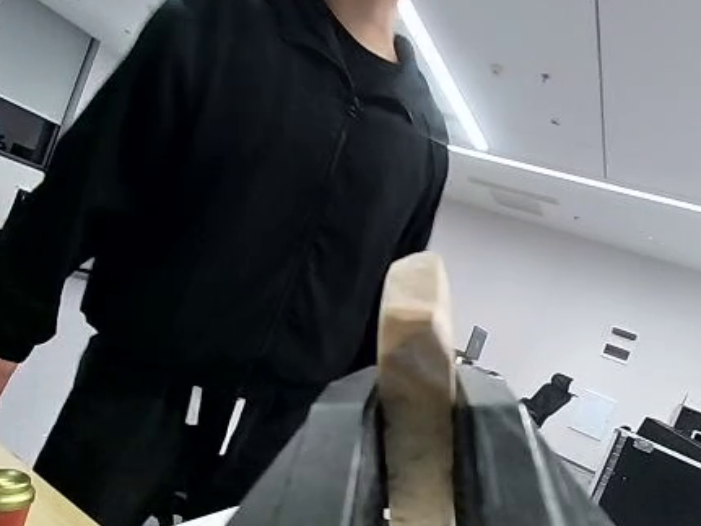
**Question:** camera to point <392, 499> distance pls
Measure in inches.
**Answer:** 3.4

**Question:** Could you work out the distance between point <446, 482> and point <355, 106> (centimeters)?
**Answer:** 72.1

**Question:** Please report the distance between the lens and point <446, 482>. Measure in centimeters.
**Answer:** 8.2

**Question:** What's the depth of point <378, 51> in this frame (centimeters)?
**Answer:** 80.5

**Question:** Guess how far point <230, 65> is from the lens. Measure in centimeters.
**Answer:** 67.4

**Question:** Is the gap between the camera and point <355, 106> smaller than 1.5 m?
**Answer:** Yes

